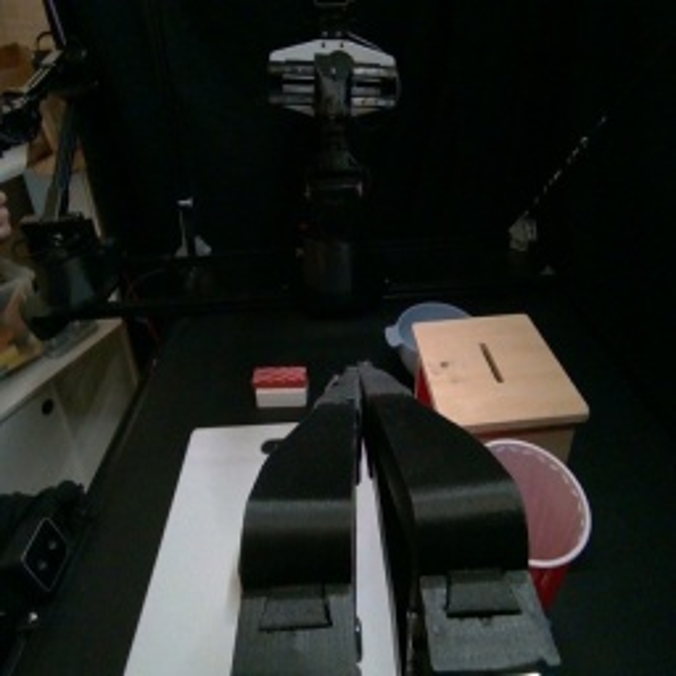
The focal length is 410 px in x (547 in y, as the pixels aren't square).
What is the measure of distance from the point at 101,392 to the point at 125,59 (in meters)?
0.77

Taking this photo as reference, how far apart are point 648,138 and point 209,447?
0.69 metres

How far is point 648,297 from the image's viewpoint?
0.60 metres

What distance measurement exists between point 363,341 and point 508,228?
1.612 feet

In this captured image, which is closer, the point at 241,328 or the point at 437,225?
the point at 241,328

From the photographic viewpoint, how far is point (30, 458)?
1.03 metres

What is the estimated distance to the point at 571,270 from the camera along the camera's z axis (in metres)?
0.79

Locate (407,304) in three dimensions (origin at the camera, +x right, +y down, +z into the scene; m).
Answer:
(0.124, -0.047, 0.763)

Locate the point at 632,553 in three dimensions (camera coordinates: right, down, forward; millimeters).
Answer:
(300, 165, 420)

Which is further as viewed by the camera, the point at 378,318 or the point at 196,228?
the point at 196,228

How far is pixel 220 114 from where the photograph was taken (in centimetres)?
83.6

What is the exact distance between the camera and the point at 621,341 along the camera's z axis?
65.0 cm

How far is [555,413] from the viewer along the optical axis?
15.73 inches

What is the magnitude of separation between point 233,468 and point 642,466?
49.8cm

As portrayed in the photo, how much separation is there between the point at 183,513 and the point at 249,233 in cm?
57.6

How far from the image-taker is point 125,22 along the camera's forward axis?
2.550ft

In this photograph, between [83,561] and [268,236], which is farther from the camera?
[268,236]

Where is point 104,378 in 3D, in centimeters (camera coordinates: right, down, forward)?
(-72.8, 9.2, 126.2)

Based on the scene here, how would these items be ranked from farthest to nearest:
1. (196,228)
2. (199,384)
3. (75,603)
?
(196,228)
(199,384)
(75,603)

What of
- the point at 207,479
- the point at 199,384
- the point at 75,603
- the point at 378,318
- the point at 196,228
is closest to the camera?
the point at 75,603

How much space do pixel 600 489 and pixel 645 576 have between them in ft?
0.28

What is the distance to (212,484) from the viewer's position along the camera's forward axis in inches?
18.99

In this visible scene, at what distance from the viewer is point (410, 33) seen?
801 millimetres
